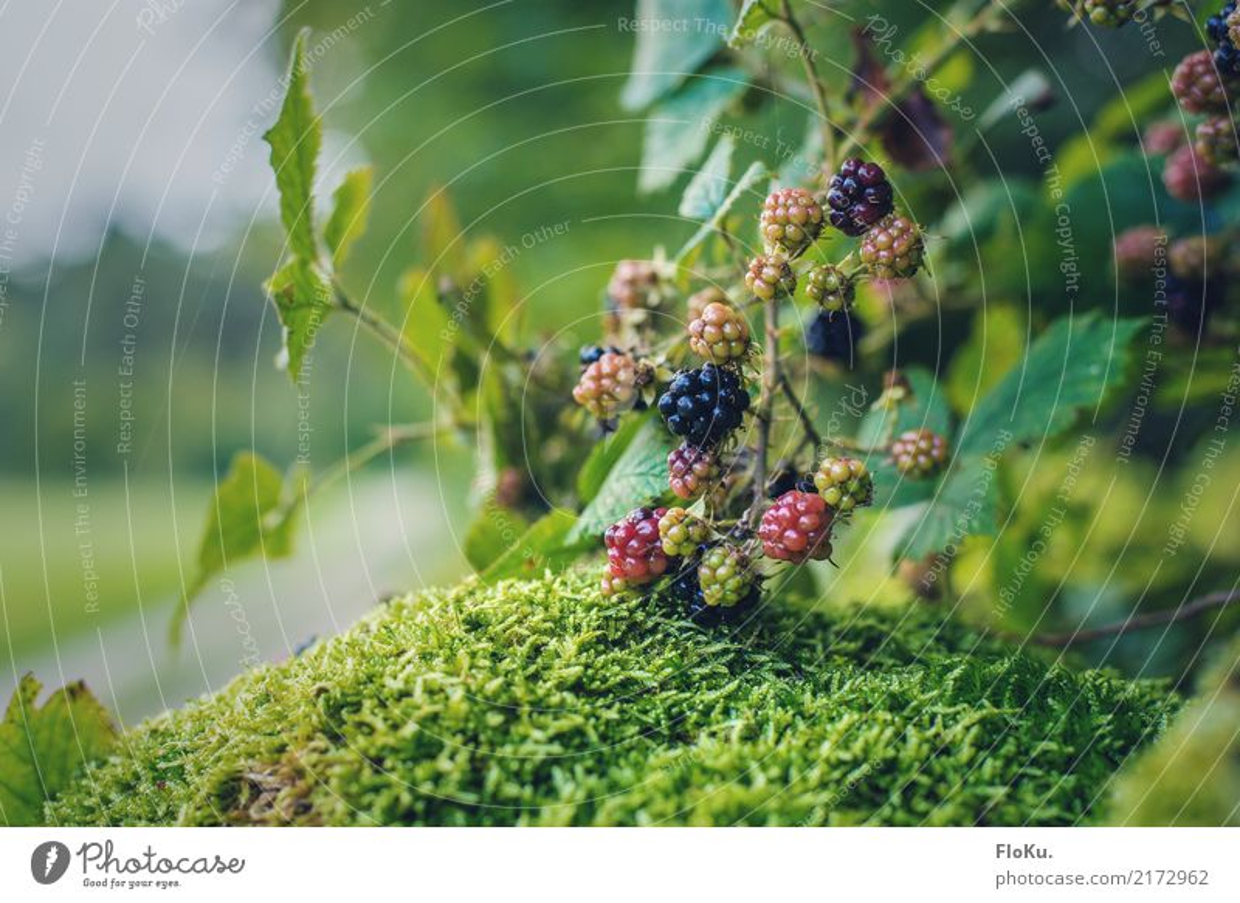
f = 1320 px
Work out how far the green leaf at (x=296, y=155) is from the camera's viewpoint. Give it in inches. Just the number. 12.0
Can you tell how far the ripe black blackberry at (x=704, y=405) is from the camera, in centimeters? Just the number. 26.9
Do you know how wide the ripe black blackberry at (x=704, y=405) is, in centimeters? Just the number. 1.6
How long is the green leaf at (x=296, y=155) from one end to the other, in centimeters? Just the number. 5.1
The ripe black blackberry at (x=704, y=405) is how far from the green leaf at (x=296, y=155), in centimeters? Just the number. 11.4
